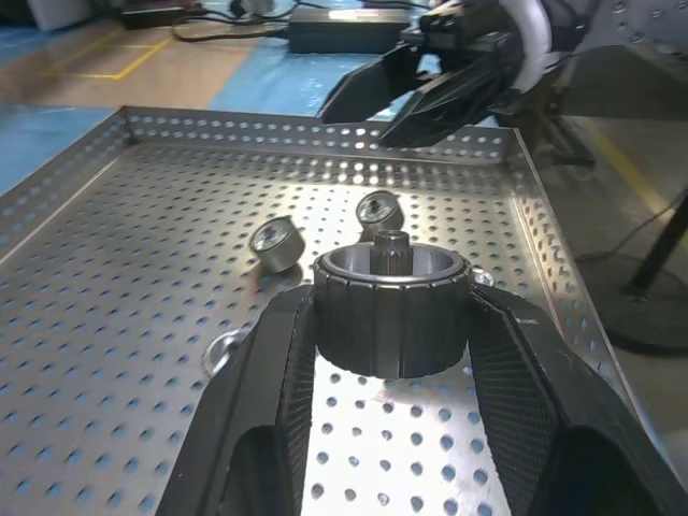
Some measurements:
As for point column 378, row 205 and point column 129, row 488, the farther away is point column 378, row 205.
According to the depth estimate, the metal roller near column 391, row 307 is 3.4 inches from the camera.
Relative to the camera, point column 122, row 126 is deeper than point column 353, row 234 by 3.7 inches.
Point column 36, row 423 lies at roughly 8.3 inches from the camera.
